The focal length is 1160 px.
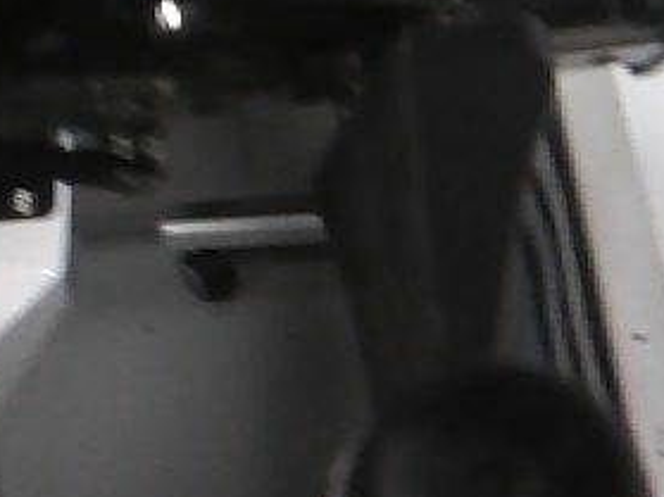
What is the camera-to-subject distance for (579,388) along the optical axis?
78 mm

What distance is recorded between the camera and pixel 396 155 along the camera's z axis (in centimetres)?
13.4

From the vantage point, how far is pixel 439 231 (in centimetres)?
13.2

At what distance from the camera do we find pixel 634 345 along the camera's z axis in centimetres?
30.0

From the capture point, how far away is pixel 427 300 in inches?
5.15

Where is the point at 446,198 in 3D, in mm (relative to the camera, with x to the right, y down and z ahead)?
(13, -6, 133)

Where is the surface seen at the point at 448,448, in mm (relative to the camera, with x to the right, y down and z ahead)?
(8, 13, 76)

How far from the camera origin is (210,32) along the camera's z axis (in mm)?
143

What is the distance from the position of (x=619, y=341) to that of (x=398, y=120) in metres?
0.186

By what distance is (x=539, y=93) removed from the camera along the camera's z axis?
0.138 meters

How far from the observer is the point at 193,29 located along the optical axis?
0.142m

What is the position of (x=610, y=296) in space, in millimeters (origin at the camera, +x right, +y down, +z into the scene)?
(75, 13, 310)

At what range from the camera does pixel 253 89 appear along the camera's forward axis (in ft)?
0.519

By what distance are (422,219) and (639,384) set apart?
0.594ft
